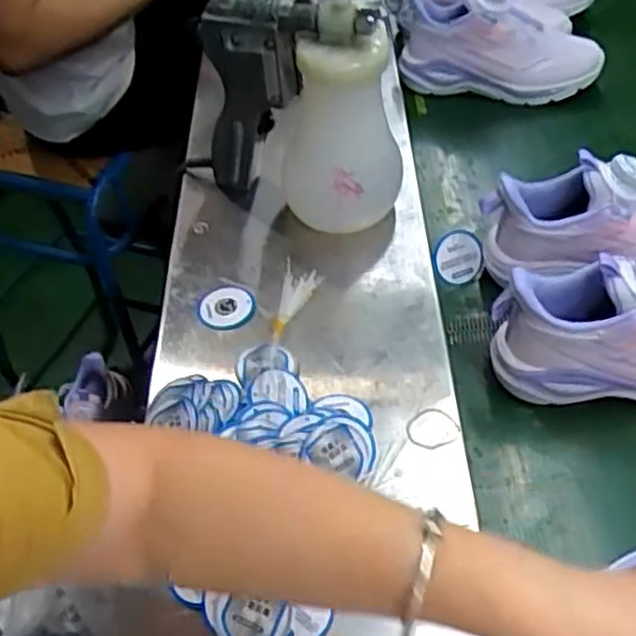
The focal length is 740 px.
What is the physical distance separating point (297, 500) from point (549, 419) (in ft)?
0.940

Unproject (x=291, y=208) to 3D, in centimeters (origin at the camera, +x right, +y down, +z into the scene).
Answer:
(-2.5, -10.3, 69.7)

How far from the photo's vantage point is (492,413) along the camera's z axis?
0.581 m

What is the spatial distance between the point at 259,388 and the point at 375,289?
157 millimetres

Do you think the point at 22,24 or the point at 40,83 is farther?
the point at 40,83

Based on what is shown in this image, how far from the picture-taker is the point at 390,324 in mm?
601

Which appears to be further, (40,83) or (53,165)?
(53,165)

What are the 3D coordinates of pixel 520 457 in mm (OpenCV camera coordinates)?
(149, 103, 545)

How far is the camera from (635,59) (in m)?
0.869

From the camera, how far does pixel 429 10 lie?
828 millimetres

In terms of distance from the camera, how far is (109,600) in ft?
2.553

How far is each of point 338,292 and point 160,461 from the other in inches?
12.40

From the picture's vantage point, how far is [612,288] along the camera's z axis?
0.525m

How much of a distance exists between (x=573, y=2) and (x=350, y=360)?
0.581 m

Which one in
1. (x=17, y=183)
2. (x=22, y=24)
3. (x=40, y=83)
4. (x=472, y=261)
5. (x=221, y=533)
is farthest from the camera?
(x=17, y=183)

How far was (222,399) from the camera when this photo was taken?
0.536 m

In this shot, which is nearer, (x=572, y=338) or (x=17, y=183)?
(x=572, y=338)

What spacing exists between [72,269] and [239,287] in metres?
1.016

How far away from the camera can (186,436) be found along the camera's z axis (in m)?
0.374

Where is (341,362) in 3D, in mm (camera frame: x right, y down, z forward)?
(19, 35, 582)

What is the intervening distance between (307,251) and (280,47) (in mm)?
171

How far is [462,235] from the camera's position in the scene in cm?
65.5

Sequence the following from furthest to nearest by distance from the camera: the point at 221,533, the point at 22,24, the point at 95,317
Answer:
the point at 95,317 → the point at 22,24 → the point at 221,533
